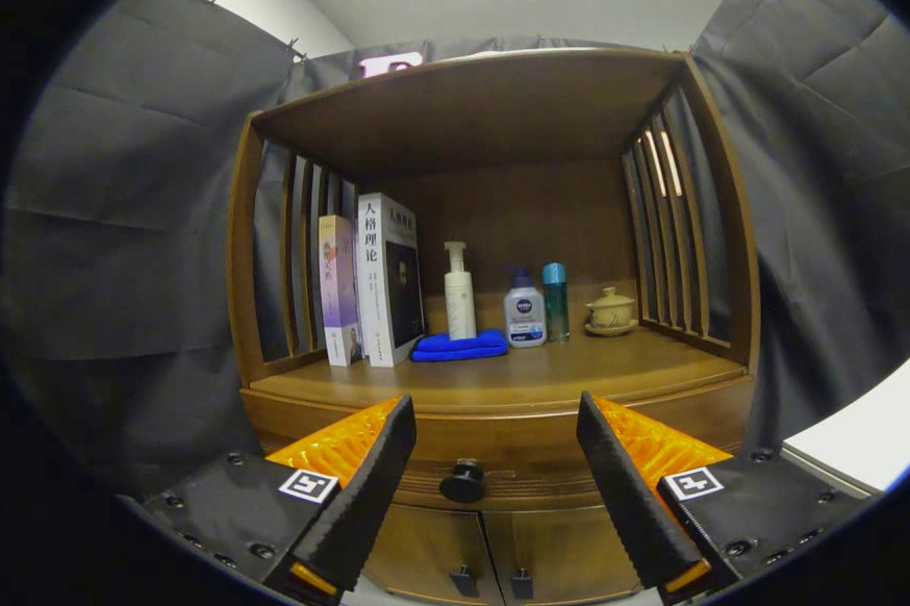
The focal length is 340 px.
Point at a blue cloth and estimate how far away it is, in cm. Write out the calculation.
Position in the image: (435, 349)
Edges: (413, 350), (506, 341)
Apparent size = √((506 - 413)² + (350 - 341)²) = 93 px
True size ≈ 13.1 cm
Distance = focal length × true size / apparent size = 340 × 13.1 / 93 = 47.9 cm
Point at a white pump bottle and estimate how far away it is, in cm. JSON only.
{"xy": [458, 292], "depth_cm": 51.7}
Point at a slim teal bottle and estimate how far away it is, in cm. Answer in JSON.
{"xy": [556, 274], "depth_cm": 51.2}
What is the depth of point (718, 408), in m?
0.242
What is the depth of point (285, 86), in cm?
100.6
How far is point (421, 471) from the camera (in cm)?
25.9
